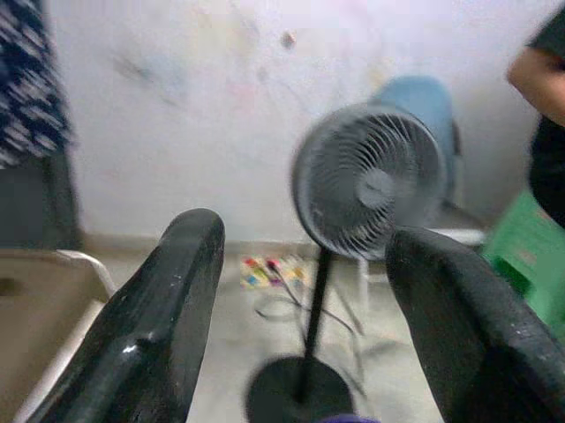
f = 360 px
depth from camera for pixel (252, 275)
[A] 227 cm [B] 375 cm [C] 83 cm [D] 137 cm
[D]

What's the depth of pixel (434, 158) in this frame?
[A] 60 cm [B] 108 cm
[A]

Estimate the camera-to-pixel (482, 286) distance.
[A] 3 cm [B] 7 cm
[B]

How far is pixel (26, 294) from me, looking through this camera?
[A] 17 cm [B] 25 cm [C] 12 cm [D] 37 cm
[B]

